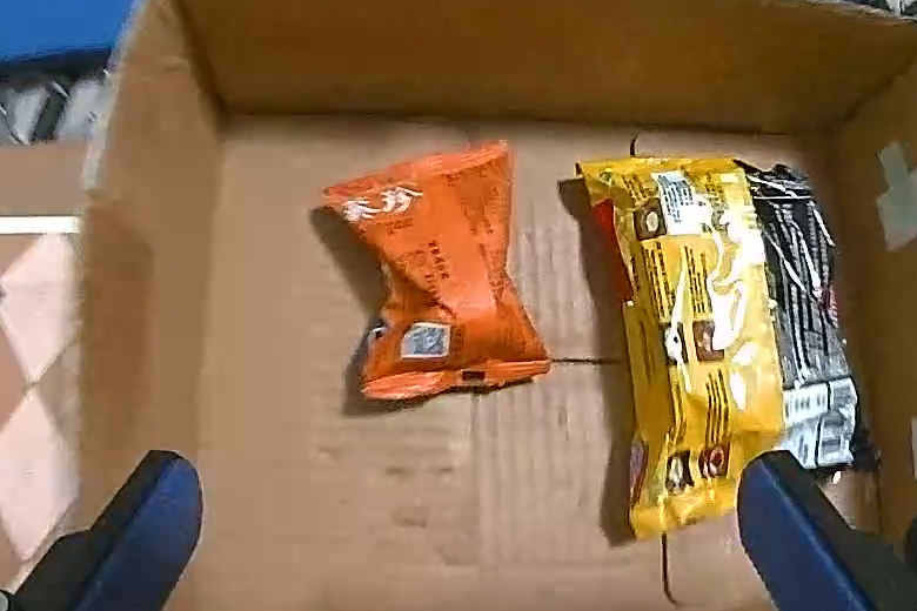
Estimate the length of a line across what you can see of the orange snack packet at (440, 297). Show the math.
True size ≈ 8.7 cm
Edge pixels: (413, 160), (458, 386)
Size in pixels = sqrt((458 - 413)^2 + (386 - 160)^2) = 230 px
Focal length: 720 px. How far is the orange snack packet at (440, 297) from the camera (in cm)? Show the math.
Depth = focal length * true size / size in pixels = 720 * 8.7 / 230 = 27.2 cm
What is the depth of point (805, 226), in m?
0.28
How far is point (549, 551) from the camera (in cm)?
26.4
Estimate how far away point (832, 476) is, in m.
0.27
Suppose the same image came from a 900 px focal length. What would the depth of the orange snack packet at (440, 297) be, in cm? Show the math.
Depth = focal length * true size / size in pixels = 900 * 8.7 / 230 = 34.0 cm
